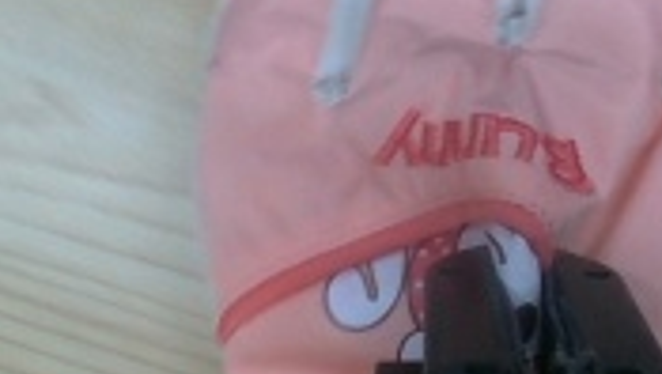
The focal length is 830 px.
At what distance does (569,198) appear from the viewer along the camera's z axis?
0.414 ft

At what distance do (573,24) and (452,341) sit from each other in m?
0.081

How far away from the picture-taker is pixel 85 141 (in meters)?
0.156

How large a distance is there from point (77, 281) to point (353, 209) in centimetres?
5.2

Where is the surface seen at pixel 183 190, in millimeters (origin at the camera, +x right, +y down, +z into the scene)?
(-26, 1, 152)

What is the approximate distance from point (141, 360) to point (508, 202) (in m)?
0.067

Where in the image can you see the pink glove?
[542,77]

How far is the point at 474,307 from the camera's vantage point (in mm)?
91

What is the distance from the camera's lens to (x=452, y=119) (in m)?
0.129

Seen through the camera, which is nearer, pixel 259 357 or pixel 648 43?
pixel 259 357

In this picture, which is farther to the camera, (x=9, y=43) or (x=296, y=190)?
(x=9, y=43)

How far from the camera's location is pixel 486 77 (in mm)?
135

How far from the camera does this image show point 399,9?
150 millimetres

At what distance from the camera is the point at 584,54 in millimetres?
141

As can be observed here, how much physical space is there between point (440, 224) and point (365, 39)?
43mm

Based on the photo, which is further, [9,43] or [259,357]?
[9,43]

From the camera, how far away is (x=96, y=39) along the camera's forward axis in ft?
0.538

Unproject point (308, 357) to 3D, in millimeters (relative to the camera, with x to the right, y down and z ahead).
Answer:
(-3, 24, 115)
